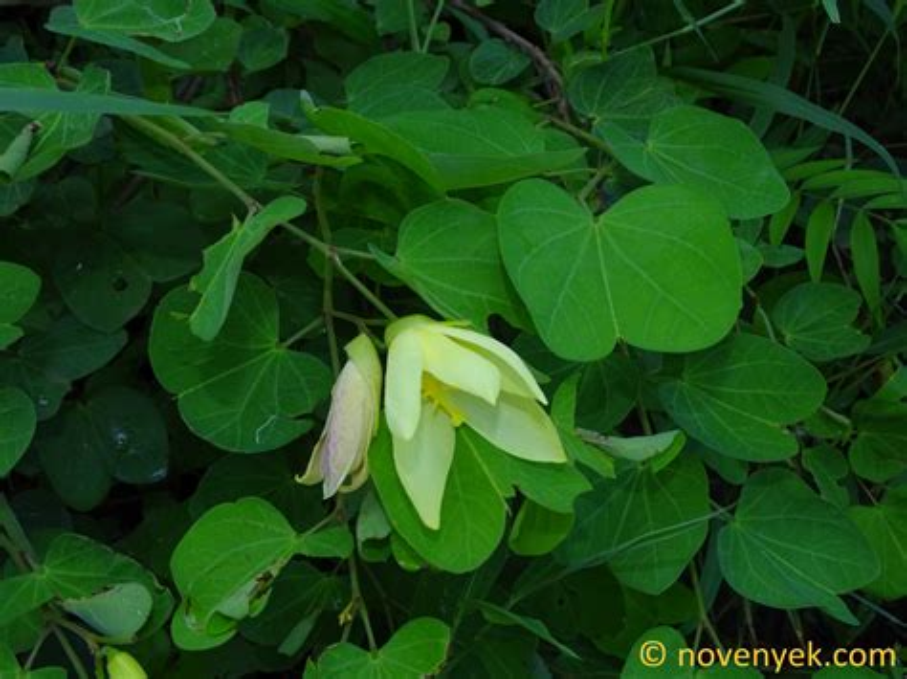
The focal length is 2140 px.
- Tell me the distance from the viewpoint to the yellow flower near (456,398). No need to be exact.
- around 53 centimeters
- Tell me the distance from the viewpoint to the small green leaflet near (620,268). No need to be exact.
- around 55 centimeters
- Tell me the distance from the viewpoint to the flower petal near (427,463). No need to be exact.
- around 53 centimeters
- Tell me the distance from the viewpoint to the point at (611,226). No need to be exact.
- around 56 centimeters
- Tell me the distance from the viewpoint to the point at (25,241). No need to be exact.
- around 67 centimeters
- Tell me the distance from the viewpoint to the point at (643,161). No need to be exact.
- around 60 centimeters
